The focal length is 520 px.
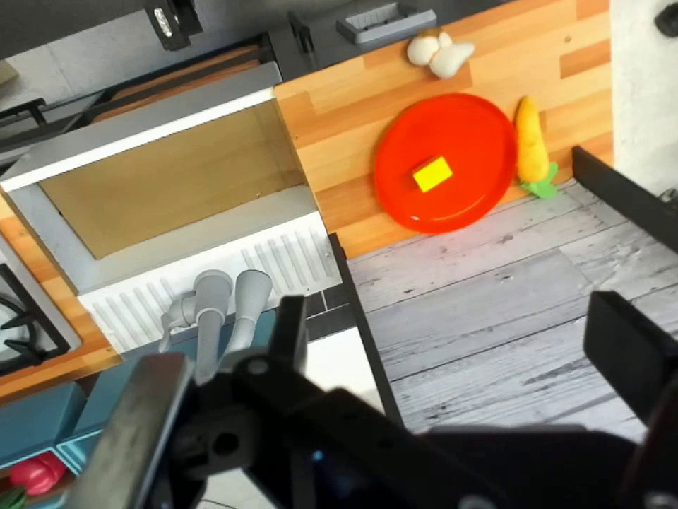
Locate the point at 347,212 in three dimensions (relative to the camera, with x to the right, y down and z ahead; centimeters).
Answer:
(1.1, -5.3, 65.8)

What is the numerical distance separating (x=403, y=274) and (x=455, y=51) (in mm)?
255

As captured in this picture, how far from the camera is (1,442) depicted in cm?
59.9

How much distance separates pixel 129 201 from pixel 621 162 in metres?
1.122

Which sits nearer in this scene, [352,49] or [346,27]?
[352,49]

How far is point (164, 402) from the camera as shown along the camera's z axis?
0.101 m

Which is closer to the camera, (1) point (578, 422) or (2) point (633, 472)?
(2) point (633, 472)

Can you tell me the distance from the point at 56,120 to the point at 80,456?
22.51 inches

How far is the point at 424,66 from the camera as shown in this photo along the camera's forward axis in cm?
57.3

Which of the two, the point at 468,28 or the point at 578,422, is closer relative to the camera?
the point at 578,422

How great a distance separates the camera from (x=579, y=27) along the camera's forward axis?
22.32 inches

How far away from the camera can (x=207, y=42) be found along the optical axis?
3.468ft

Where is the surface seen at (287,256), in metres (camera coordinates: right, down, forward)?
(-0.066, 0.002, 0.677)

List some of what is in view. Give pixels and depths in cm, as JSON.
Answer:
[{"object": "nozzle", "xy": [252, 293], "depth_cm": 62.1}, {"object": "panel", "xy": [494, 310], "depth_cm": 52.7}]

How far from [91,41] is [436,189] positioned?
0.821m

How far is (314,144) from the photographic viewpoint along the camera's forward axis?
606 millimetres

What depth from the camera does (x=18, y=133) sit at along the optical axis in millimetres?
949

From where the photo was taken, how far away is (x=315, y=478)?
0.098 m
